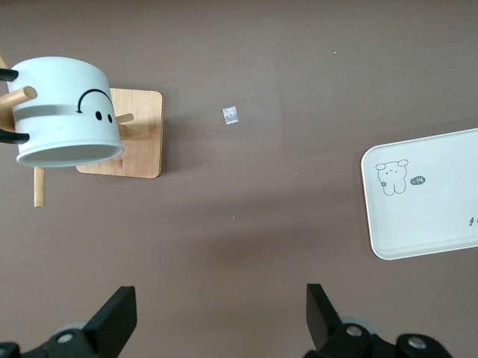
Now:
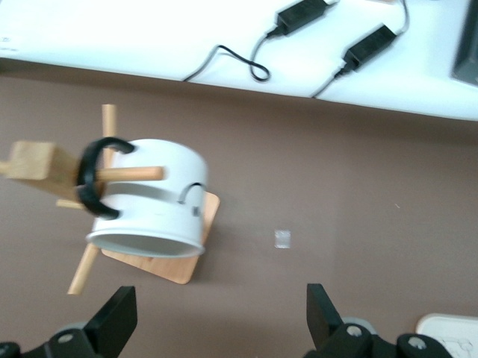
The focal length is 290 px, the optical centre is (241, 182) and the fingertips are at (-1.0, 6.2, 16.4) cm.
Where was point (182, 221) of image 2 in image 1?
[89, 127]
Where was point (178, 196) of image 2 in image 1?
[75, 107]
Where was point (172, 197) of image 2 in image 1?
[68, 109]
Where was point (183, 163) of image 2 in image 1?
[69, 75]
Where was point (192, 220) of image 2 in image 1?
[99, 124]
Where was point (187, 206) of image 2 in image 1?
[87, 113]
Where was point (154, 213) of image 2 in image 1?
[57, 127]
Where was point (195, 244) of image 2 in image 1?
[112, 144]
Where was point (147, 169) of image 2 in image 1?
[18, 91]
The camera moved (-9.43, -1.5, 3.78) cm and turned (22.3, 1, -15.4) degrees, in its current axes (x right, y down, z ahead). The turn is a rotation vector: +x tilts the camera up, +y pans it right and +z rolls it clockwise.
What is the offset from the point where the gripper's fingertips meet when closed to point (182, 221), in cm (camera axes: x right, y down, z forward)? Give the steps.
In image 1: (89, 127)
Lens distortion: small
With the camera's turn undone = (89, 127) rotated by (-22.3, -1, 15.4) degrees = (91, 201)
Parallax in x = 91 - 182 = -91 px
Pixels from centre = 91 - 241 = -150 px
Depth = (focal length * move right - pixels from centre * move ahead) / parallax = (290 * (-9.43) - (-150) * 3.78) / (-91) = (-2734.7 - (-567)) / (-91) = -2167.7 / (-91) = 23.8 cm
Right of the camera = (x - centre x) * depth / focal length = (182 - 241) * 23.8 / 290 = -4.8 cm
Down from the camera = (y - centre y) * depth / focal length = (221 - 182) * 23.8 / 290 = 3.2 cm
From the fingertips = (right, down, depth) - fingertips = (-4.8, 3.2, 23.8) - (-1.0, 6.2, 16.4) = (-3.8, -3.0, 7.4) cm
If I closed now, would that point be between the fingertips? no
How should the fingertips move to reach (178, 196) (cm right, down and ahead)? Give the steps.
In image 1: (75, 107)
Lens distortion: small
With the camera's turn undone = (75, 107) rotated by (-22.3, -1, 15.4) degrees = (87, 180)
Parallax in x = 87 - 178 = -91 px
Pixels from centre = 87 - 241 = -154 px
Depth = (focal length * move right - pixels from centre * move ahead) / parallax = (290 * (-9.43) - (-154) * 3.78) / (-91) = (-2734.7 - (-582.12)) / (-91) = -2152.58 / (-91) = 23.7 cm
Right of the camera = (x - centre x) * depth / focal length = (178 - 241) * 23.7 / 290 = -5.1 cm
Down from the camera = (y - centre y) * depth / focal length = (196 - 182) * 23.7 / 290 = 1.1 cm
From the fingertips = (right, down, depth) - fingertips = (-5.1, 1.1, 23.7) - (-1.0, 6.2, 16.4) = (-4.1, -5.1, 7.3) cm
If I closed now, would that point be between the fingertips? no
